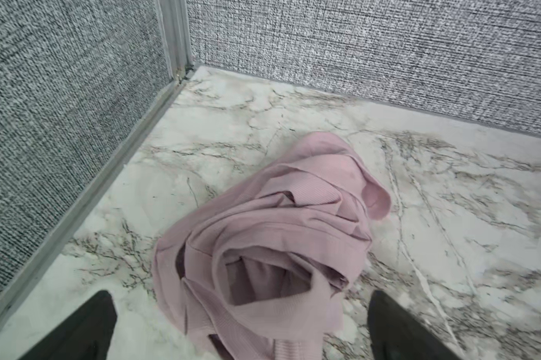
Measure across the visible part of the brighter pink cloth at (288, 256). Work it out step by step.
Real size ~ 17.2 cm
Edges: (187, 216), (350, 282)
Size in the image = sqrt((350 - 187)**2 + (282 - 216)**2) = 176 px
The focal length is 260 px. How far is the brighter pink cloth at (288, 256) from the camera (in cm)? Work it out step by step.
Distance from the camera = focal length * real size / size in the image = 260 * 17.2 / 176 = 25.4 cm
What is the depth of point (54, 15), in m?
0.286
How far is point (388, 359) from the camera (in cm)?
6.8
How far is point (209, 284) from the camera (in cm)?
22.8
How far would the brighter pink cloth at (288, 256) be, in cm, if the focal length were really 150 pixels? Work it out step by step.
Distance from the camera = focal length * real size / size in the image = 150 * 17.2 / 176 = 14.7 cm
